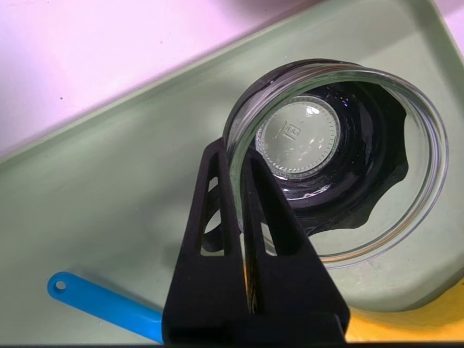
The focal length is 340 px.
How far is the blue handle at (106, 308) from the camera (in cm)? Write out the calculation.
Real size ≈ 1.4 cm
Edge pixels: (102, 318), (114, 292)
Size in the image = √((114 − 102)² + (318 − 292)²) = 29 px
Depth = focal length × real size ÷ size in the image = 340 × 1.4 ÷ 29 = 16.4 cm
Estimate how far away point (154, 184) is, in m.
0.19
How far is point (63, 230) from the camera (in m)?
0.19
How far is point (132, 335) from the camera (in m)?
0.19
